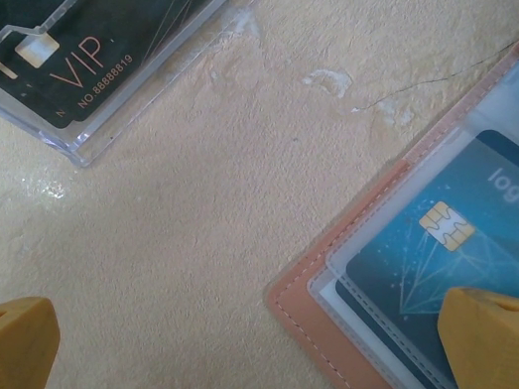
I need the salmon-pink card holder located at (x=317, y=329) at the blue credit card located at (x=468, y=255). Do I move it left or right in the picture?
right
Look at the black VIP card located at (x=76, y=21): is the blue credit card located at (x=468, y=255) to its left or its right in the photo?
right
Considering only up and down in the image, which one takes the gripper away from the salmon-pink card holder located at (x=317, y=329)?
up
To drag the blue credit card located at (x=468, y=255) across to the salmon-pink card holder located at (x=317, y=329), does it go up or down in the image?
down
